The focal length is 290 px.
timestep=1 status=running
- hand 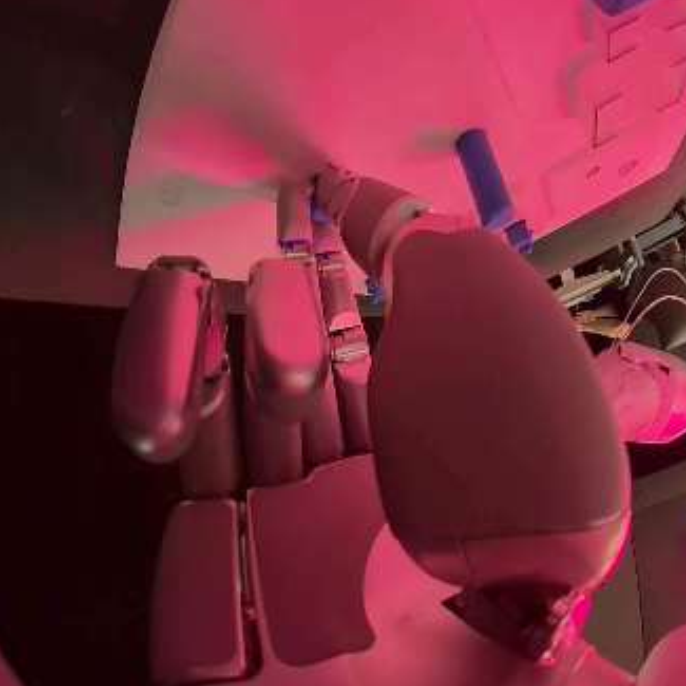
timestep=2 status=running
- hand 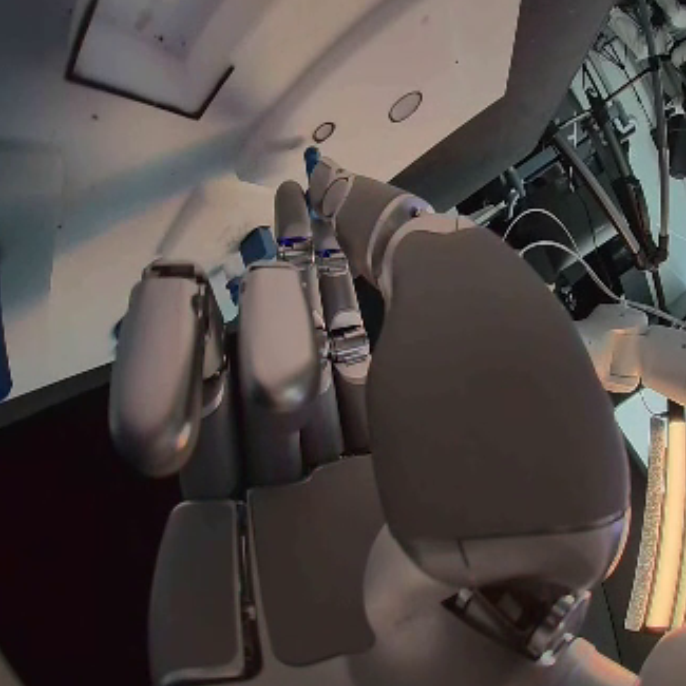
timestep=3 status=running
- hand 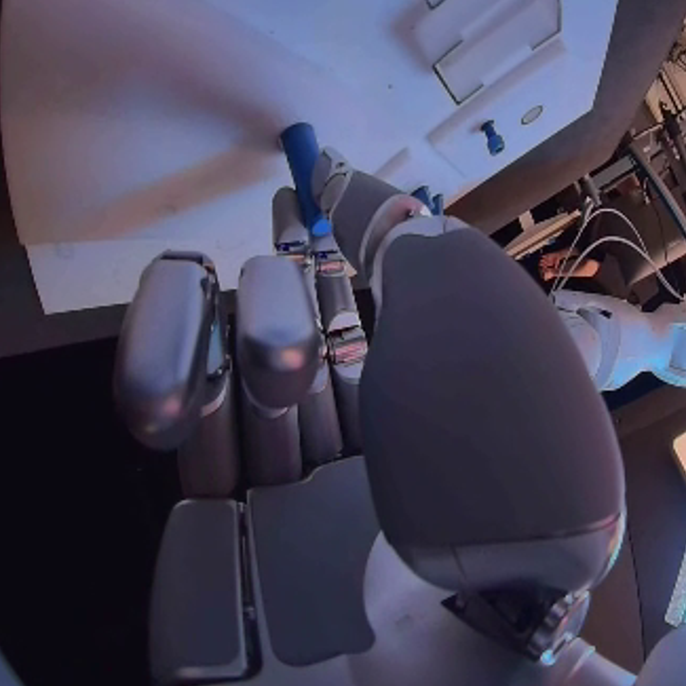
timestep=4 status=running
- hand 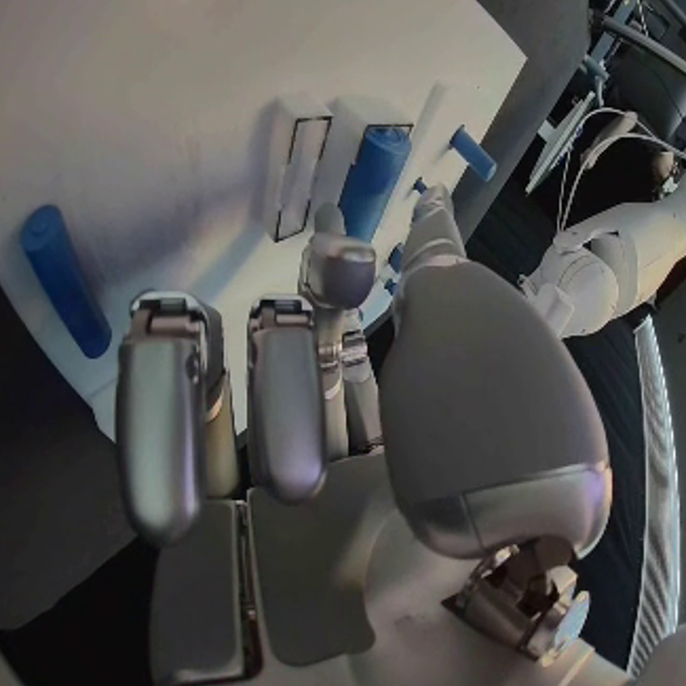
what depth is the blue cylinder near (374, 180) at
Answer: approximately 13.0 cm
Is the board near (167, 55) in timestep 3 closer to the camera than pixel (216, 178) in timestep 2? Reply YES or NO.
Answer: YES
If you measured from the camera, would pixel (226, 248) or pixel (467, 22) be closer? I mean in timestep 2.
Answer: pixel (467, 22)
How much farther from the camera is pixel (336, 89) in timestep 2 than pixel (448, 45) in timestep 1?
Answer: 2.5 cm
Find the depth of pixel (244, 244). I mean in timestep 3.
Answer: approximately 21.9 cm
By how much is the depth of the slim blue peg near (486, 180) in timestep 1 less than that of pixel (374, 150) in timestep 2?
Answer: 6.7 cm
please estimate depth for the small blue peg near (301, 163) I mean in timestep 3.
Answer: approximately 11.4 cm
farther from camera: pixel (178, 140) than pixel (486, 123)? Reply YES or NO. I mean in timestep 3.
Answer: NO
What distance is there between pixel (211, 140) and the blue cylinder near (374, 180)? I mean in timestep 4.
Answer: approximately 7.8 cm
